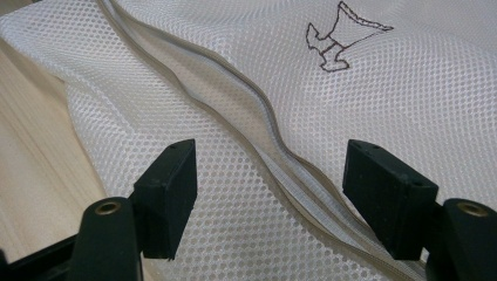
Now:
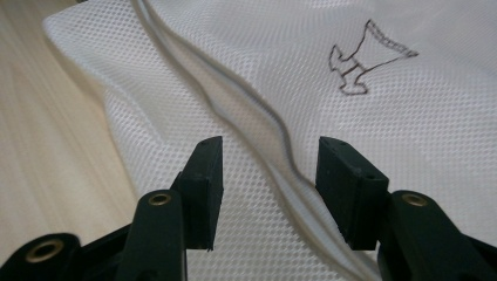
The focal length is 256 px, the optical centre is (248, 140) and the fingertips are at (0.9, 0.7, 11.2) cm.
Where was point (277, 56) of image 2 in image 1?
[251, 32]
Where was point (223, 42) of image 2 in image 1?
[193, 23]
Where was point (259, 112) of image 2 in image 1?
[236, 90]
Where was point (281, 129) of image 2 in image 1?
[265, 107]
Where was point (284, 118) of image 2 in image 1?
[265, 96]
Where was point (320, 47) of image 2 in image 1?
[295, 24]
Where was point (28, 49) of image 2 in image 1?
out of view
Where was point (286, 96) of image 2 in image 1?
[265, 74]
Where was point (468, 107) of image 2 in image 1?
[451, 73]
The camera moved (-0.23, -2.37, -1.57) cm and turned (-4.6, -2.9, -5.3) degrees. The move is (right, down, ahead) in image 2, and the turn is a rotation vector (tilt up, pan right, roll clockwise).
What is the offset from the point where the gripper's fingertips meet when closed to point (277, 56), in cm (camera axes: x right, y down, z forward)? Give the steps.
Match in image 1: (251, 32)
Lens distortion: small
Without the rotation = (251, 32) rotated by (4.6, 2.9, 5.3) degrees = (276, 8)
Parallax in y = 8 - 56 = -48 px
Pixels from centre = 8 - 140 = -132 px
Depth = (focal length * move down - pixels from centre * move ahead) / parallax = (256 * (-2.37) - (-132) * (-1.57)) / (-48) = (-606.72 - 207.24) / (-48) = -813.96 / (-48) = 17.0 cm
Right of the camera = (x - centre x) * depth / focal length = (277 - 248) * 17.0 / 256 = 1.9 cm
Down from the camera = (y - centre y) * depth / focal length = (56 - 140) * 17.0 / 256 = -5.6 cm
Offset = (right, down, depth) - fingertips = (1.9, -5.6, 17.0) - (0.9, 0.7, 11.2) = (1.0, -6.3, 5.8) cm
If I closed now, would that point be between the fingertips? no
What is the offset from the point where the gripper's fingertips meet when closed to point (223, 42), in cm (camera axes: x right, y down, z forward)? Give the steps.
Match in image 1: (193, 23)
Lens distortion: small
Without the rotation = (193, 23) rotated by (4.6, 2.9, 5.3) degrees = (217, -6)
Parallax in y = -6 - 42 = -48 px
Pixels from centre = -6 - 140 = -146 px
Depth = (focal length * move down - pixels from centre * move ahead) / parallax = (256 * (-2.37) - (-146) * (-1.57)) / (-48) = (-606.72 - 229.22) / (-48) = -835.94 / (-48) = 17.4 cm
Right of the camera = (x - centre x) * depth / focal length = (223 - 248) * 17.4 / 256 = -1.7 cm
Down from the camera = (y - centre y) * depth / focal length = (42 - 140) * 17.4 / 256 = -6.7 cm
Offset = (right, down, depth) - fingertips = (-1.7, -6.7, 17.4) - (0.9, 0.7, 11.2) = (-2.6, -7.4, 6.2) cm
If I closed now, would that point be between the fingertips? no
